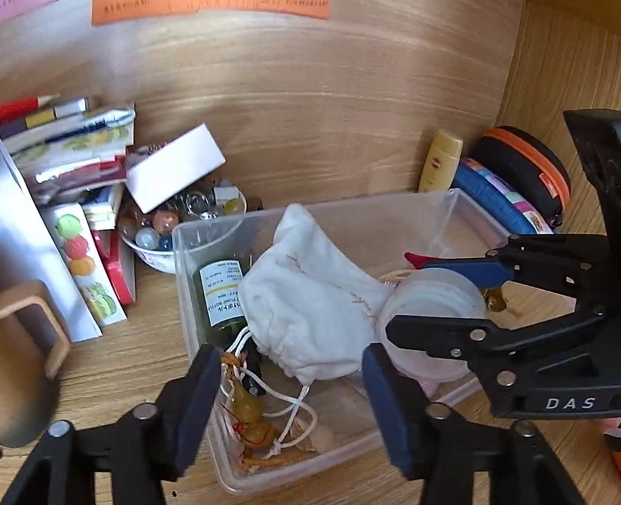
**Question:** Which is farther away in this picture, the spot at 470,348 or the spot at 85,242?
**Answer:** the spot at 85,242

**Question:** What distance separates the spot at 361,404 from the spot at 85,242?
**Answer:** 20.8cm

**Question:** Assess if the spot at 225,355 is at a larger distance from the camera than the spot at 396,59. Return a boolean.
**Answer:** false

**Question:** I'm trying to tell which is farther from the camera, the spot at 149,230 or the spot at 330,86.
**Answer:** the spot at 330,86

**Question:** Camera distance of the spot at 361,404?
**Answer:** 18.8cm

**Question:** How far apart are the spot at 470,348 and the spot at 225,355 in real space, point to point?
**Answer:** 12.4cm

